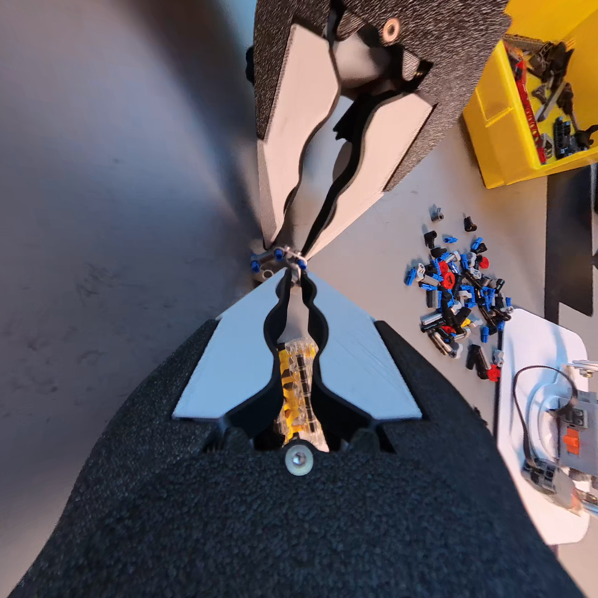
camera distance: the spot at pixel 282,26 less than the spot at pixel 290,325? (Y/N)

Y

camera distance: the spot at pixel 285,567 less than the spot at pixel 241,317? (Y/N)

Y

camera distance: the spot at pixel 65,331 less than the spot at pixel 363,487? (Y/N)

N

Estimate the true distance between the spot at pixel 426,110 and the spot at pixel 290,325. [cm] Roughly is fine.

14

If I'm looking through this camera, how far away is the spot at pixel 426,110? [cm] Roughly is fine.

11

The spot at pixel 65,331 is how far from the spot at pixel 282,26? [cm] Roughly is fine.

17

